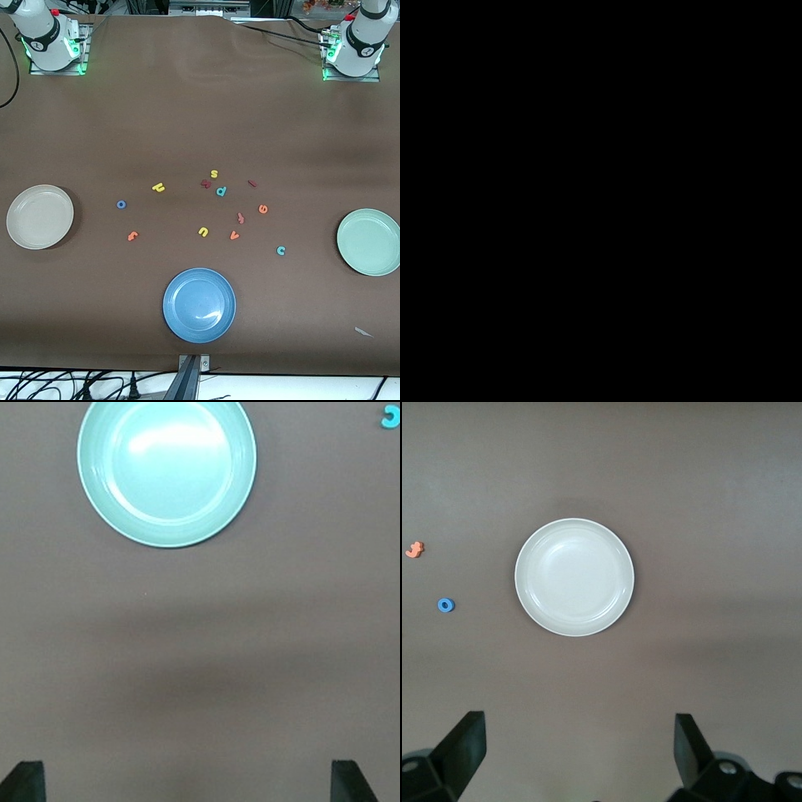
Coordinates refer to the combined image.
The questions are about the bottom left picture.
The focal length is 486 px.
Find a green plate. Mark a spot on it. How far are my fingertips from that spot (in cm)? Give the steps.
Where the fingertips would meet: pixel (189, 770), depth ≈ 16.4 cm
Green plate: pixel (168, 455), depth ≈ 55.1 cm
Ahead = object depth − fingertip depth = 55.1 − 16.4 = 38.7 cm
Right of the fingertips ≈ -4.9 cm
Down from the fingertips ≈ -21.3 cm
Distance = √(ahead² + right² + down²) = √(38.7² + (-4.9)² + (-21.3)²) = 44.4 cm
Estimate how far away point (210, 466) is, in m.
0.555
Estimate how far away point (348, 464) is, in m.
0.564
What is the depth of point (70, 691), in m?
0.610
